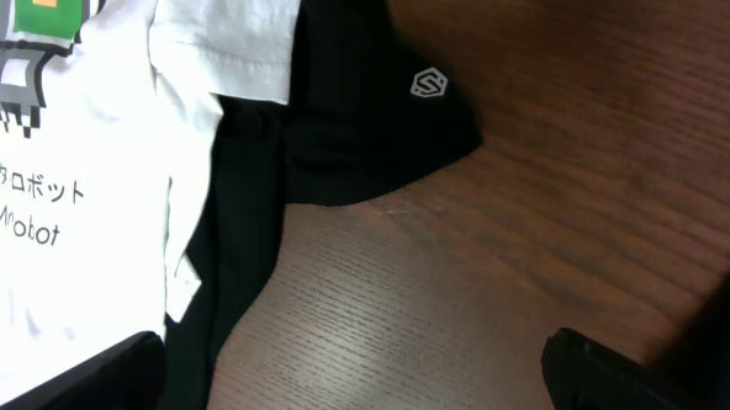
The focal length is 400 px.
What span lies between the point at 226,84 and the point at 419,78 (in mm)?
96

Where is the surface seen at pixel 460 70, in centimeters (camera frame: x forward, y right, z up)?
(21.6, 5.1, 7.2)

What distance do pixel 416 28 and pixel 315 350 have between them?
0.631 feet

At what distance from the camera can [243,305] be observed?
238mm

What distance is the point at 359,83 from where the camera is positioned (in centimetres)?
21.0

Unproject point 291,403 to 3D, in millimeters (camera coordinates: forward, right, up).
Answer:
(242, -45, -122)

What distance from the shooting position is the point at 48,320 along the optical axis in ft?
0.81

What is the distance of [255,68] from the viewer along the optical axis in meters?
0.19

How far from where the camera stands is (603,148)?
0.21m

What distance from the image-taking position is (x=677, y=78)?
200mm

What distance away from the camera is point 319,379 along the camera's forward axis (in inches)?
9.38

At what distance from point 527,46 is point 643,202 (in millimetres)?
100

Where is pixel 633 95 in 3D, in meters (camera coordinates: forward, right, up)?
(0.204, 0.135, 0.055)

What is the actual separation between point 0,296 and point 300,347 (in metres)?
0.20

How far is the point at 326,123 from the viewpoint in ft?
0.69

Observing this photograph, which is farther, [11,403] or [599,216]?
[599,216]

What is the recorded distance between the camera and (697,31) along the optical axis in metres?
0.20

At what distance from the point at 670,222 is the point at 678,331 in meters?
0.06

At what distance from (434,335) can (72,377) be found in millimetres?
189
